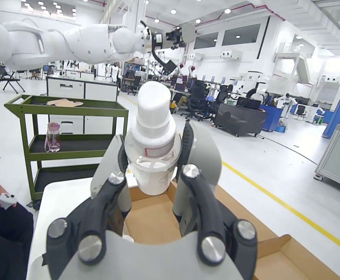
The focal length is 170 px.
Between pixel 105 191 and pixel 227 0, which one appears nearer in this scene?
pixel 105 191

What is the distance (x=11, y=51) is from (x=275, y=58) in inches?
236.06

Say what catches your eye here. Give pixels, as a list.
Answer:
- green metal cart (81, 107)

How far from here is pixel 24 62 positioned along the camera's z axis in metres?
0.380

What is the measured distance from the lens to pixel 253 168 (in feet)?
7.599

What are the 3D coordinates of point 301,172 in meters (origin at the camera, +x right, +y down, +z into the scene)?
(1.918, 0.473, 2.441)

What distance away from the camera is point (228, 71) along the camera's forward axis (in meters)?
5.737

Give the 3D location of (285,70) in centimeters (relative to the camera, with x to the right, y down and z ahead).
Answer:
(333.7, -199.7, 472.7)

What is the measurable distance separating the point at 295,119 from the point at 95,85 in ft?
21.710

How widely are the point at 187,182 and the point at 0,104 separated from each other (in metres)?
4.390

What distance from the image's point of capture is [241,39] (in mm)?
5411

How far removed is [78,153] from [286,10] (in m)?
4.669

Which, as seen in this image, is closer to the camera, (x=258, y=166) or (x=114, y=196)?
(x=114, y=196)

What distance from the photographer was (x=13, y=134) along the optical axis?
78.66 inches

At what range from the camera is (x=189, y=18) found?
18.737 feet

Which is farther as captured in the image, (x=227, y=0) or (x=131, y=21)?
(x=227, y=0)

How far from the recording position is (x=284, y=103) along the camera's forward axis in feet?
14.748

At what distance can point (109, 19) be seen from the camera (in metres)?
5.033
